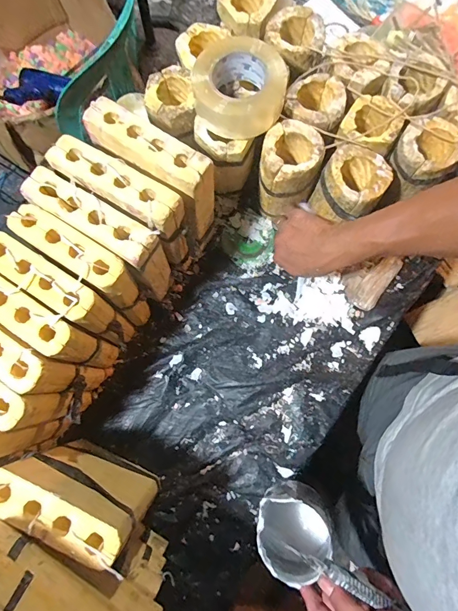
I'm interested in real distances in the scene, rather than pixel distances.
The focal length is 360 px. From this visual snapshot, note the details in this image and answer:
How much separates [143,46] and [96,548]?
5.424 feet

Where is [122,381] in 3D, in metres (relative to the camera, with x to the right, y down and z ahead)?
(-0.178, 0.127, 0.607)

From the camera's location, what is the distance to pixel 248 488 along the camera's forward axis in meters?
0.565

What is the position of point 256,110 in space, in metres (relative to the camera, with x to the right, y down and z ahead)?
(0.037, -0.263, 0.490)

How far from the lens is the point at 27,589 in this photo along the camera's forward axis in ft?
1.085

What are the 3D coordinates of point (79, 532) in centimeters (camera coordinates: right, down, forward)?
(-15.3, 23.4, 37.4)

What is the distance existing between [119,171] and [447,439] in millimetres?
454

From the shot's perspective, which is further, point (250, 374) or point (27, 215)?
point (250, 374)

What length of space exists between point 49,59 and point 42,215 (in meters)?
0.902

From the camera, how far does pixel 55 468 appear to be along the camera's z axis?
439mm

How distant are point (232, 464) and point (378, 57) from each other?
26.19 inches

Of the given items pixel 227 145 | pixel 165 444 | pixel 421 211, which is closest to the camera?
pixel 421 211

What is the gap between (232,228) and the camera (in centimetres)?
65.4

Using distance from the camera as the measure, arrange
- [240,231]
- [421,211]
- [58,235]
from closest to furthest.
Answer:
[421,211]
[58,235]
[240,231]

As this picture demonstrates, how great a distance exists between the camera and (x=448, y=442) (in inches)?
11.75

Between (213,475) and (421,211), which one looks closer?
(421,211)

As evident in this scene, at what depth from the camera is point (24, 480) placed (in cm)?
39.0

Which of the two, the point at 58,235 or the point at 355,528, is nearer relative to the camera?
the point at 58,235

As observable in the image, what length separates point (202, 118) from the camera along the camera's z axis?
0.530 meters

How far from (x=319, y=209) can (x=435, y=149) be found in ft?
0.630

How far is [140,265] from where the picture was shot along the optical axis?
44.7 cm

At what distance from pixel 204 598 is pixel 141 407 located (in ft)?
0.955

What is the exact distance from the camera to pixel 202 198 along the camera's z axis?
0.497 metres
